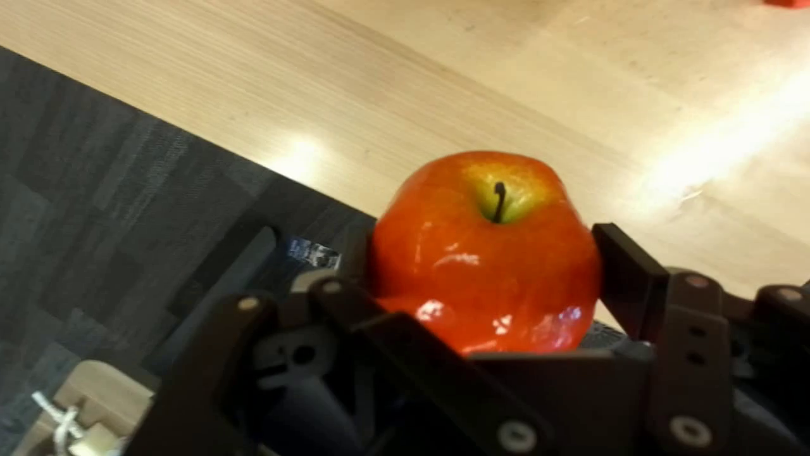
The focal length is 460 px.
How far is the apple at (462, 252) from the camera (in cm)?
14.2
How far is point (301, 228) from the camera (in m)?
1.40
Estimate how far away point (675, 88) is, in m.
0.28
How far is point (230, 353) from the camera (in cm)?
9.2
